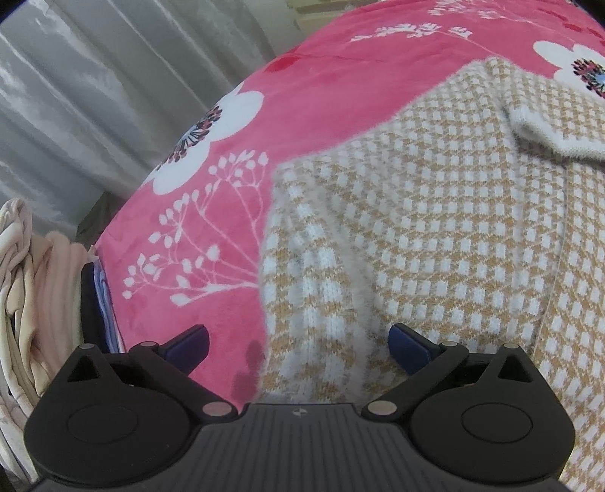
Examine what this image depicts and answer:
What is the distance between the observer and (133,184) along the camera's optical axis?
3.539ft

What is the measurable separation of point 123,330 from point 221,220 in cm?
15.5

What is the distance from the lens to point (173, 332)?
0.21 m

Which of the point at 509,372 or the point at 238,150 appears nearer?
the point at 509,372

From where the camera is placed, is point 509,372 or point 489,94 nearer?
point 509,372

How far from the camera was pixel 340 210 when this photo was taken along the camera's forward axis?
176 mm

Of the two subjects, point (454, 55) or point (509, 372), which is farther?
point (454, 55)

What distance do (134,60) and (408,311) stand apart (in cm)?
120.6

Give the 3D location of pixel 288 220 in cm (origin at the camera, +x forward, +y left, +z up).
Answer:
(14.7, 0.6, 2.0)

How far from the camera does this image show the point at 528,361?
0.06 meters

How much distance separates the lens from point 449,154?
0.17m

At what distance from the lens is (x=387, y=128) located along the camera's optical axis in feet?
0.63

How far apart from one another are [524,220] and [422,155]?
82mm

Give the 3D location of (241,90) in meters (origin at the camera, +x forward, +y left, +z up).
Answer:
(0.364, 0.090, 0.252)

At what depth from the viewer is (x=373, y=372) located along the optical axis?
0.12 metres

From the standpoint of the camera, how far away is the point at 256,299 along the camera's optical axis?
19.7cm

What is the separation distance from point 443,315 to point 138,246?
312 millimetres

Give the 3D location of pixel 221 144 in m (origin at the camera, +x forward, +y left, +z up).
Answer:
(0.313, 0.097, 0.138)

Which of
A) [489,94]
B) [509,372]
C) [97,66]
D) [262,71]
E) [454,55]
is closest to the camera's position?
[509,372]

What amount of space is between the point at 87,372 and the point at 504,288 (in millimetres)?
189

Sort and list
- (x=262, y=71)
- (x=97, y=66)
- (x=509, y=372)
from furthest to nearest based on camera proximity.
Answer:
(x=97, y=66) → (x=262, y=71) → (x=509, y=372)

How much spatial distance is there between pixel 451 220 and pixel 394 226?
0.117 feet

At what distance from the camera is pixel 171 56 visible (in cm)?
81.8
